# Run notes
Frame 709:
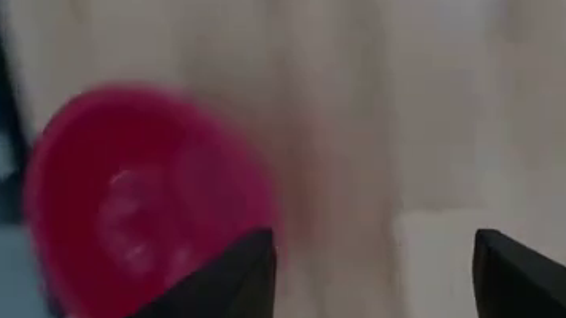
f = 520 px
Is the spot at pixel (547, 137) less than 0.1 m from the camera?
Nope
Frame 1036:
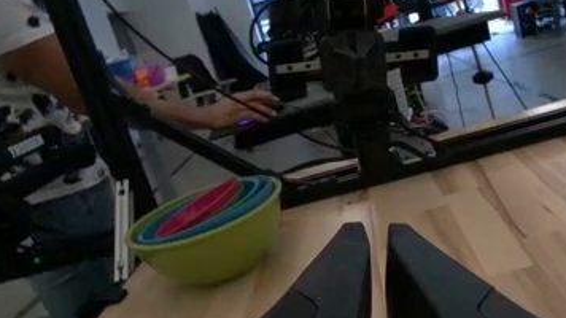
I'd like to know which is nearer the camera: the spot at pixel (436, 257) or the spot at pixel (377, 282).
The spot at pixel (436, 257) is nearer the lens.
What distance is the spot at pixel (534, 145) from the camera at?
I'd estimate 0.701 m.
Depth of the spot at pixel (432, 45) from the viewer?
It's about 0.565 m away.
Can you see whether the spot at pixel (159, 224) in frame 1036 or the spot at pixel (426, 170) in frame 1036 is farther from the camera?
My answer is the spot at pixel (426, 170) in frame 1036.
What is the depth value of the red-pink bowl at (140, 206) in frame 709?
Somewhere near 0.271 m.
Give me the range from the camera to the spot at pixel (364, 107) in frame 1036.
I'd estimate 0.709 m.
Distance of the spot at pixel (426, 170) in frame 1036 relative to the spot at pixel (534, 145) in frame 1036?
Roughly 0.154 m.
